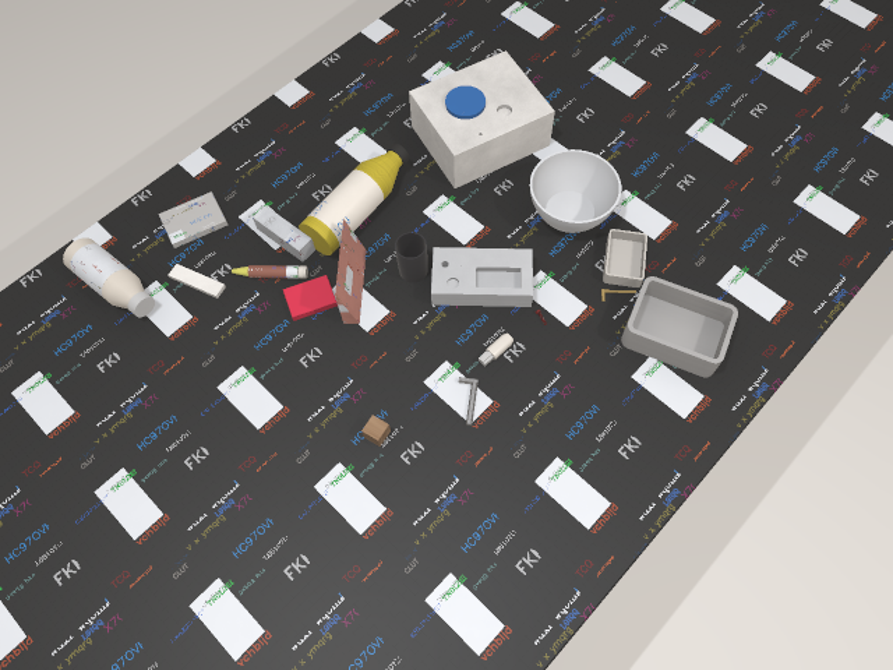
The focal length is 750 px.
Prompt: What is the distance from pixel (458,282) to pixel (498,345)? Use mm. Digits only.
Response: 96

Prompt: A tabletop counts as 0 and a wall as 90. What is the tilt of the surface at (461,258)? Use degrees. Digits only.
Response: 0

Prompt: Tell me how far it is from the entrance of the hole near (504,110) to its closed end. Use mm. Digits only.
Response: 7

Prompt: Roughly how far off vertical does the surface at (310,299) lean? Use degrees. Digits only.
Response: 90

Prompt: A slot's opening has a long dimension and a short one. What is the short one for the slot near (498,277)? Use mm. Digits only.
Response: 29

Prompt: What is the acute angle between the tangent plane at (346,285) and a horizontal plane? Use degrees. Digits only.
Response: 74

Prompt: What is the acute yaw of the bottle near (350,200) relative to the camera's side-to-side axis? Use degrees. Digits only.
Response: 53

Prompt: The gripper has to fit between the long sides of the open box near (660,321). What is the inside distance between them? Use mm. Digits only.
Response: 73

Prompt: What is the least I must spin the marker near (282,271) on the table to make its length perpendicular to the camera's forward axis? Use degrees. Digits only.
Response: 2

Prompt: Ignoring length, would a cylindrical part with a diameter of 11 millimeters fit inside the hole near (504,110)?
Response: yes

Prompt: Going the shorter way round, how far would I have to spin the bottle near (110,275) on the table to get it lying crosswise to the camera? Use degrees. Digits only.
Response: 39

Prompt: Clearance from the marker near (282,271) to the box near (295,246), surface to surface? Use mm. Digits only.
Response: 12

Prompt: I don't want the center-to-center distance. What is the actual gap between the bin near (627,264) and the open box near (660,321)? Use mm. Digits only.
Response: 10

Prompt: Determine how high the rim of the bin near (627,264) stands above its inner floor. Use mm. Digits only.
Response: 18

